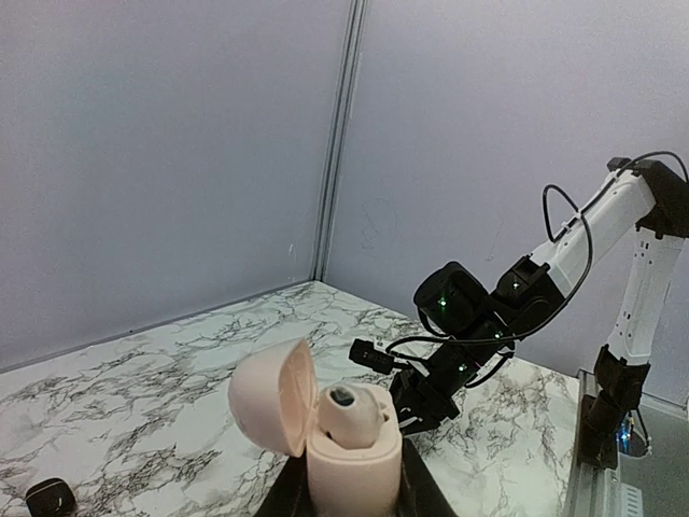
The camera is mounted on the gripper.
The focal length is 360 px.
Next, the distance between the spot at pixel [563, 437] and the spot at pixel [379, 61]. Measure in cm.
Straight line: 91.1cm.
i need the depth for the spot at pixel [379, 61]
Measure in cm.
I'd say 83.1cm.
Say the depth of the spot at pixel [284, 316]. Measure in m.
The spot at pixel [284, 316] sits about 0.747m away.
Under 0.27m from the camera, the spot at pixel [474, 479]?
no
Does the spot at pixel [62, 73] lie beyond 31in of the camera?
no
